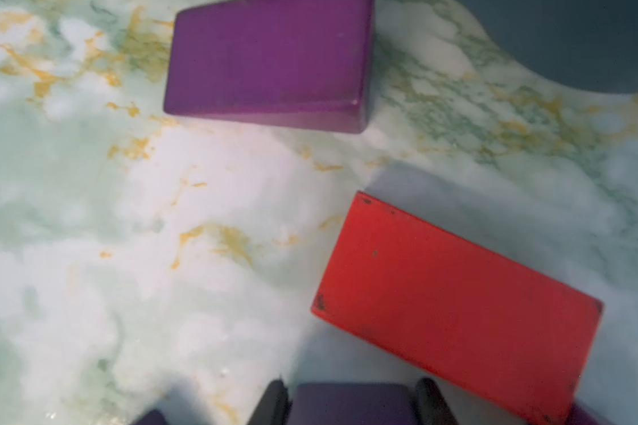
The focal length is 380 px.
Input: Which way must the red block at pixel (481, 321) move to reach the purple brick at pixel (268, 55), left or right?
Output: left
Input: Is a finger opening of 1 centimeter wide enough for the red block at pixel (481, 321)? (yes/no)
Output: no
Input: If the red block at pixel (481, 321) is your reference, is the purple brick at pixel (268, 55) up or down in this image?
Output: up
